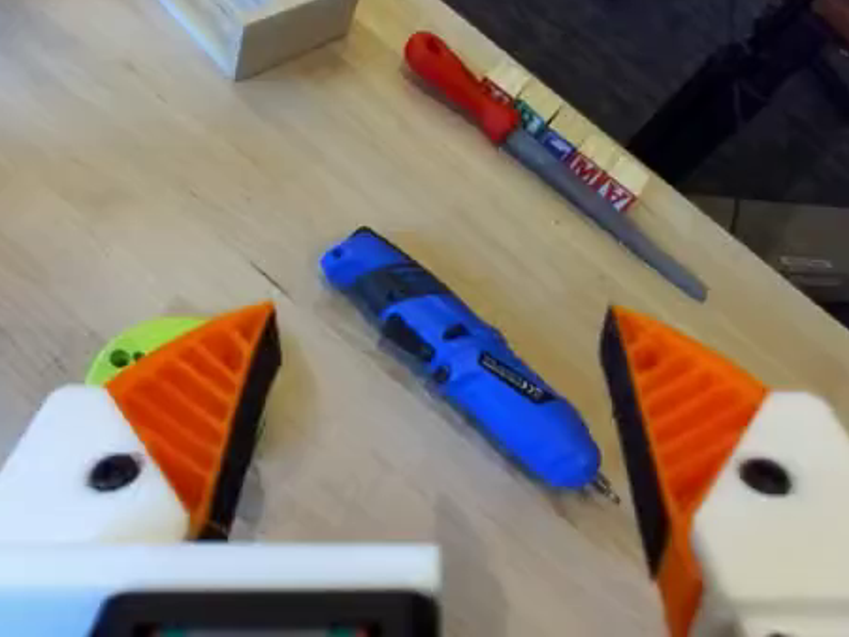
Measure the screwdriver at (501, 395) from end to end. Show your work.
Real size: about 22.6 cm
Opposite edges: (340, 242), (601, 489)
Size in the image = sqrt((601 - 340)^2 + (489 - 242)^2) = 359 px
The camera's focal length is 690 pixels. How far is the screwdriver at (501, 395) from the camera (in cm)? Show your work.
Distance from the camera = focal length * real size / size in the image = 690 * 22.6 / 359 = 43.4 cm
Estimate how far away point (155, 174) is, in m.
0.426
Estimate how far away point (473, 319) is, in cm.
41.2
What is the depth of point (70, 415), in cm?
12.9
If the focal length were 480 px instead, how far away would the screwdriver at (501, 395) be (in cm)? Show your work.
Distance from the camera = focal length * real size / size in the image = 480 * 22.6 / 359 = 30.2 cm
